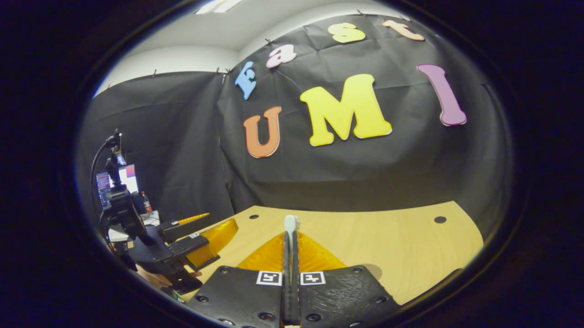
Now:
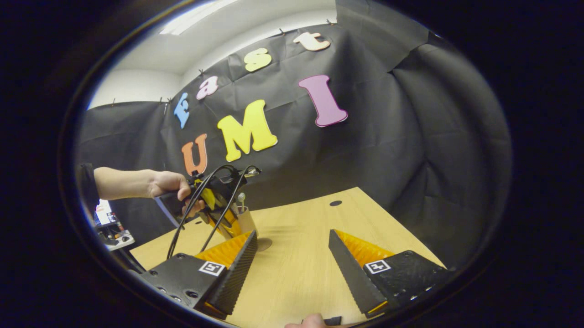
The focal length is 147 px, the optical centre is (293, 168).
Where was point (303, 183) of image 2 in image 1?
[411, 190]
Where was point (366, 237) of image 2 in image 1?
out of view
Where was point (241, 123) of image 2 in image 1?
[337, 98]
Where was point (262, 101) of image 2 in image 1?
[369, 76]
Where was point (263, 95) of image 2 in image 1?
[367, 70]
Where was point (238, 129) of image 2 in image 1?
[334, 105]
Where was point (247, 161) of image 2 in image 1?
[343, 150]
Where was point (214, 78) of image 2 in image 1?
[289, 46]
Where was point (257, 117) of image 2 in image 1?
[363, 94]
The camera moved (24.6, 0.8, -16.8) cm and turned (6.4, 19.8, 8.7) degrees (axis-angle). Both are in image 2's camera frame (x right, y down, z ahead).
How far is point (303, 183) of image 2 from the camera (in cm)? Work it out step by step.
Same point in image 1: (411, 190)
Lens distortion: too large to triangulate
Depth ≈ 70.0 cm
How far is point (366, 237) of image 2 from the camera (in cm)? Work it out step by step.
Same point in image 1: out of view, so can't triangulate
Depth ≈ 28.1 cm
